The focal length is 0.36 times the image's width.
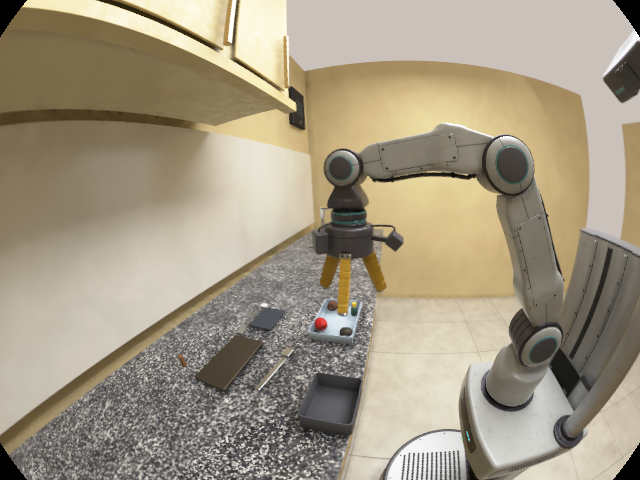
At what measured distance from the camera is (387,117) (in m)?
2.11

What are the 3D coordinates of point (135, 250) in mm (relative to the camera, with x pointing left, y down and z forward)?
(629, 36, 600)

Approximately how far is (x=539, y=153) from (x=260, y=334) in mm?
3187

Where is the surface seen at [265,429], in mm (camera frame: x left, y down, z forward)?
(115, 402, 357)

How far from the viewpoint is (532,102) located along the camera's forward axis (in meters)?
1.48

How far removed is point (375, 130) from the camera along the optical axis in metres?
2.19

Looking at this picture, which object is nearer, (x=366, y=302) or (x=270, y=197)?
(x=366, y=302)

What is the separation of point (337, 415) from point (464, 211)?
241.5 cm

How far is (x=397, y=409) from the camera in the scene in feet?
3.74

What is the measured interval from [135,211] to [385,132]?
229.9 centimetres

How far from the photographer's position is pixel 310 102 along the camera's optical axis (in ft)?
7.51

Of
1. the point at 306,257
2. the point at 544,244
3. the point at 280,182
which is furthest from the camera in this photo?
the point at 280,182

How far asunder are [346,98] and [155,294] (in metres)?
2.48

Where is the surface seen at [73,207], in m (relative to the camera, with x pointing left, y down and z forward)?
(0.697, -0.092, 0.368)

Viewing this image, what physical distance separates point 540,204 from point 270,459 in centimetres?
64.0

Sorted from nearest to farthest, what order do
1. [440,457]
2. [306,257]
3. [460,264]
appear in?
1. [440,457]
2. [306,257]
3. [460,264]

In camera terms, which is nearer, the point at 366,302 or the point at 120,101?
the point at 120,101

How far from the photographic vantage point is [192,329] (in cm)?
71.1

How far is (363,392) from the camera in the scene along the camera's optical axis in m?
1.33

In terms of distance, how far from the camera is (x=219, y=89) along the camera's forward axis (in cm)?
53.4

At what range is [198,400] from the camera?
0.41 meters

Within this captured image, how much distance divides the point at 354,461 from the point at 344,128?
2.83 metres

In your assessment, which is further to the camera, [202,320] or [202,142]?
[202,142]
